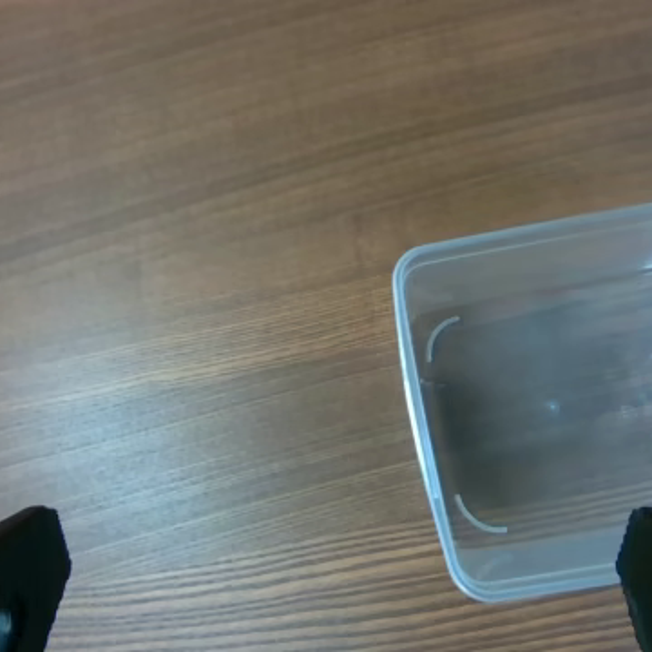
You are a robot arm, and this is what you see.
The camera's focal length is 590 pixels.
[INFO] the container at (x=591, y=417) side relative to gripper (left/right): right
[INFO] camera depth of the container: 392 mm
